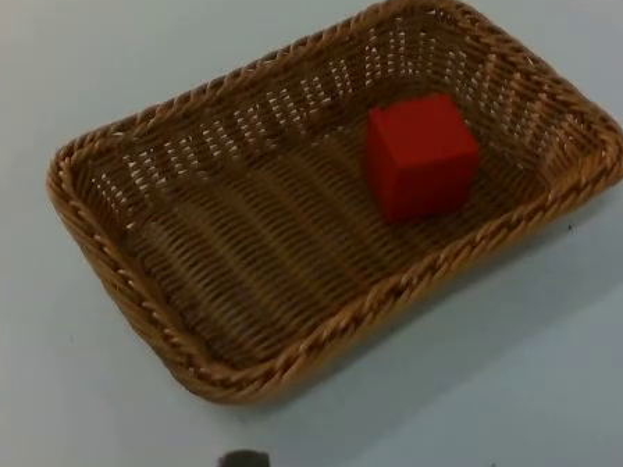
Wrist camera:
(1) Compute the depth of the spot at pixel (92, 323) in camera coordinates. Answer in m.
Solution: 0.473 metres
(2) Compute the depth of the cube at pixel (423, 157) in camera coordinates. Answer in m.
Solution: 0.470 metres
(3) Compute the depth of the spot at pixel (392, 431) in camera coordinates. Answer in m.
Solution: 0.439 metres
